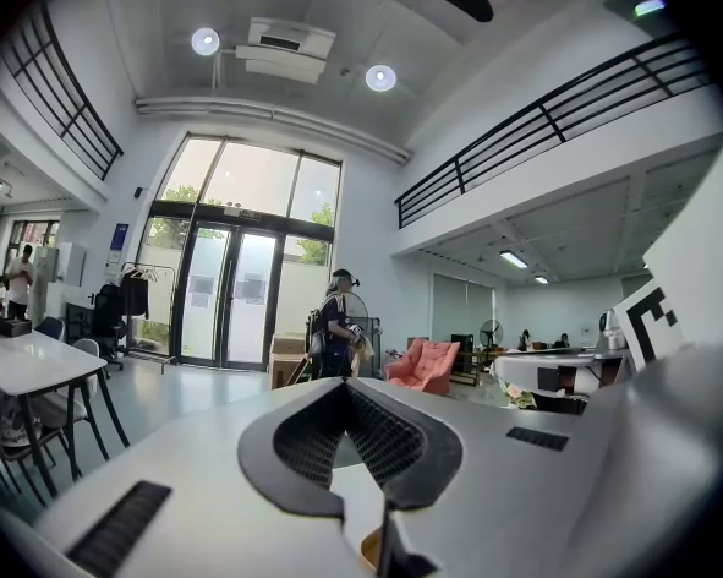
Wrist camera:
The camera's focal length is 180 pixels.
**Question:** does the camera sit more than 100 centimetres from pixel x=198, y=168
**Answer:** yes

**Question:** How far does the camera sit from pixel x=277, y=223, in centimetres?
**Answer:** roughly 297.0 centimetres

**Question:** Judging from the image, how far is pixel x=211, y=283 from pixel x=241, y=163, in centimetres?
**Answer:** roughly 239.0 centimetres

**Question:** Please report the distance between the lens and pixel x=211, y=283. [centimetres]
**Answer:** roughly 245.3 centimetres

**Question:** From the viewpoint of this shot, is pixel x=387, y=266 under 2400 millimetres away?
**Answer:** no

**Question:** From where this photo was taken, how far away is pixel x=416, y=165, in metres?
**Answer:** roughly 3.419 metres

